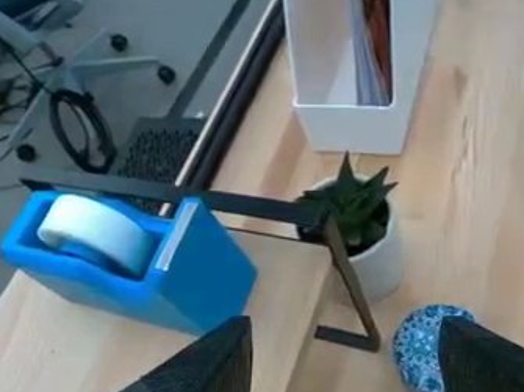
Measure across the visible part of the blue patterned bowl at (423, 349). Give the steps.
Real span ~ 6.1 cm
Edges: (411, 389), (443, 304)
Span in the image = sqrt((443 - 411)**2 + (389 - 304)**2) = 91 px
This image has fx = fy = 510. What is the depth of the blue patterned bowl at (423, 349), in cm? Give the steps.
Distance from the camera = focal length * real span / span in the image = 510 * 6.1 / 91 = 34.2 cm
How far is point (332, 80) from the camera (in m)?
0.497
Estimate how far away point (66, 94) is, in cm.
164.3
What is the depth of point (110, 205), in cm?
24.0
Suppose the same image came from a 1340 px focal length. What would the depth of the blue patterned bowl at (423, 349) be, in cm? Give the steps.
Distance from the camera = focal length * real span / span in the image = 1340 * 6.1 / 91 = 89.8 cm
